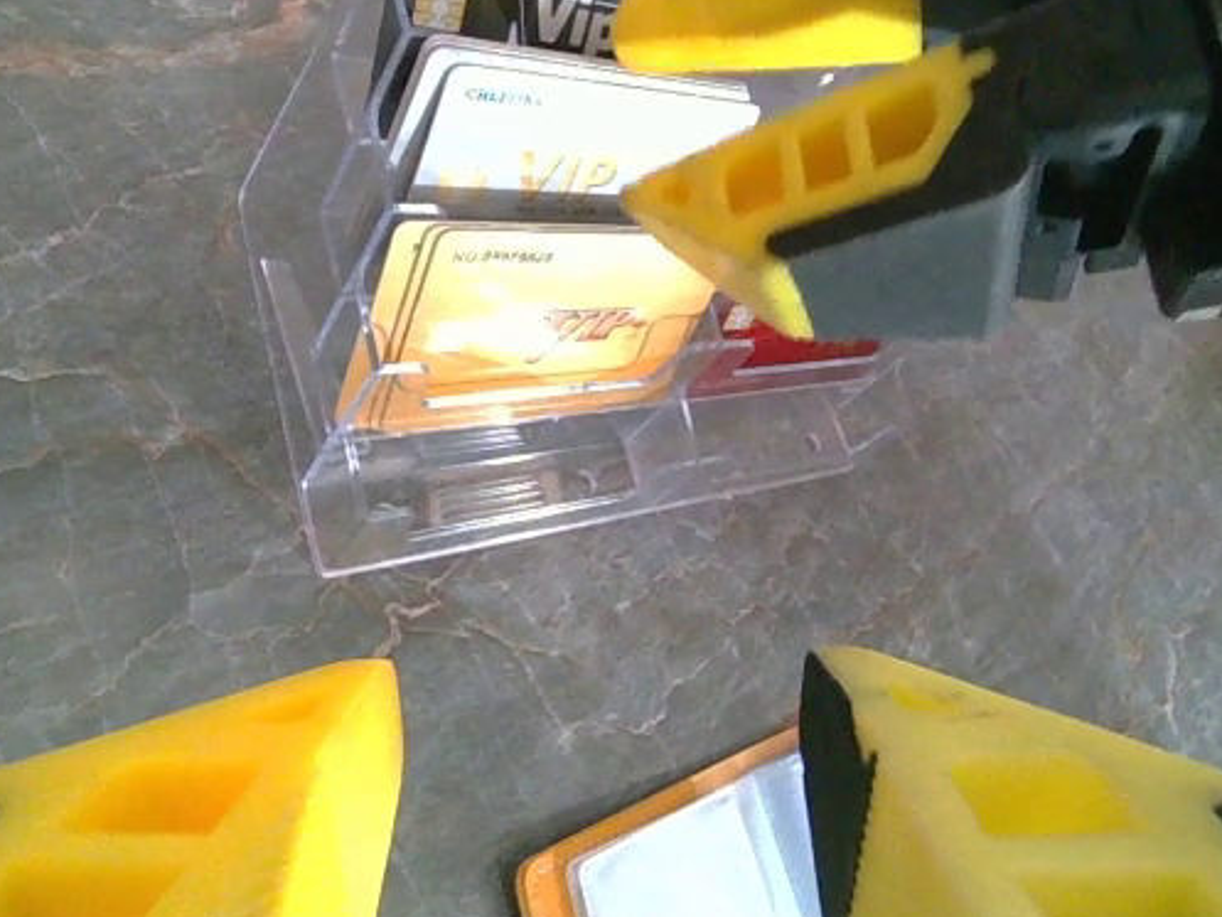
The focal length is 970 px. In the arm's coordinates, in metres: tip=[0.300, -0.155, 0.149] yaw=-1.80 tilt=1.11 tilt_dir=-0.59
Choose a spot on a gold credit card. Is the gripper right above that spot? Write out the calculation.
Gold credit card: at (502, 318)
Where the gripper would land: (205, 814)
Gap right in the picture ~ 0.031 m
Gap up in the picture ~ 0.099 m
Picture right, in the arm's axes = (cos(yaw), sin(yaw)) = (cos(-1.80), sin(-1.80)) = (-0.227, -0.974)
Picture up, in the arm's axes = (-sin(yaw), cos(yaw)) = (0.974, -0.227)
Move = gap right * picture right + gap up * picture up = 0.031 * (-0.227, -0.974) + 0.099 * (0.974, -0.227) = (0.089, -0.053) m
Goal = tip + move = (0.300, -0.155) + (0.089, -0.053) = (0.389, -0.208) m
Length of the move = sqrt(0.089**2 + (-0.053)**2) = 0.104 m
Lined up (within 0.02 m)? 0.104 >= 0.02, so no
